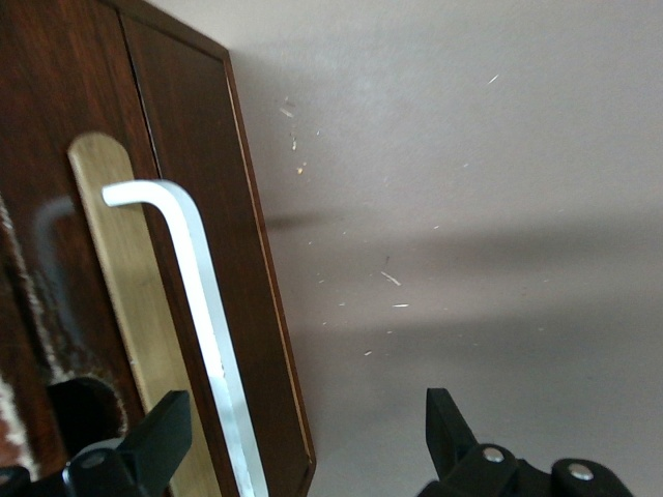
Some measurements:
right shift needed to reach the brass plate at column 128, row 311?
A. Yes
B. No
B.
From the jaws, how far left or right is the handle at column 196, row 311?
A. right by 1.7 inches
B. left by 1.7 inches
B.
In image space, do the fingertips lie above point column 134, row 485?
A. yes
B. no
A.
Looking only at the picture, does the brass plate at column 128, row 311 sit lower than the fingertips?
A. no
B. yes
A.
